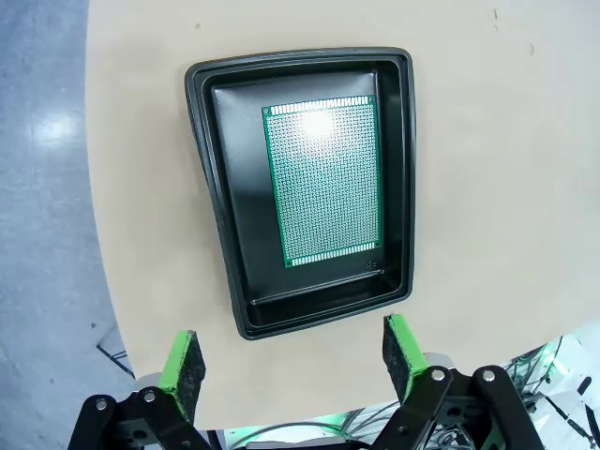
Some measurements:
1. camera to the surface at <28, 167> longer than camera to the surface at <232, 390>? Answer yes or no.
yes
2. So how far away from us is the surface at <122, 181> in this picture? Measure in centimetres.
Somewhere near 20.0 cm.
3. How far is the surface at <508, 287> from where the picture was taken? Measure in centimetres.
Approximately 33.8 cm.
